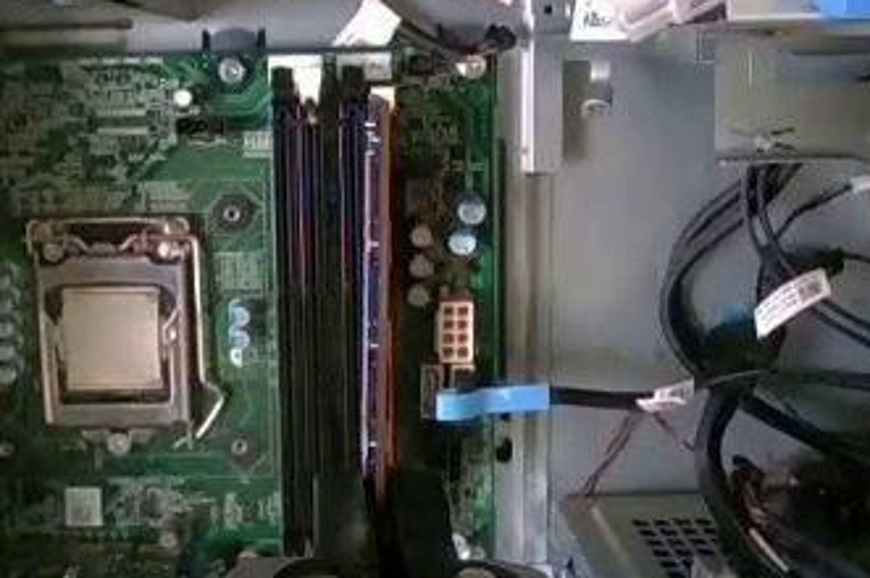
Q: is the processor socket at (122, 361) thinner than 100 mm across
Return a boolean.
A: True
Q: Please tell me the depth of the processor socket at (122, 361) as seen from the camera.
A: About 32.3 cm.
